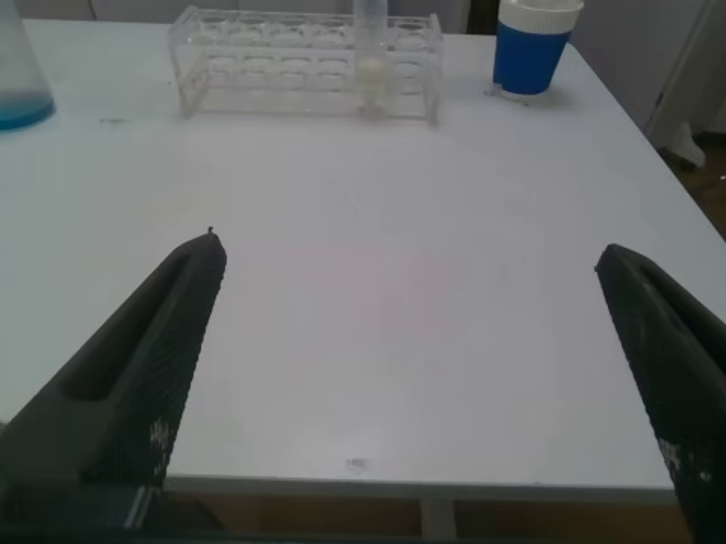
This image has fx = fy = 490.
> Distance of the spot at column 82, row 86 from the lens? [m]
0.505 m
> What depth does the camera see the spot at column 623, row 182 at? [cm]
40.2 cm
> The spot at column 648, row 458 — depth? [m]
0.231 m
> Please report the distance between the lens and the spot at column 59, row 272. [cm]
31.5 cm
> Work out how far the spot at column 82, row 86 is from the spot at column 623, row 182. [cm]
52.6 cm
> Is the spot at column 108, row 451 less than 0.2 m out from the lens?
Yes
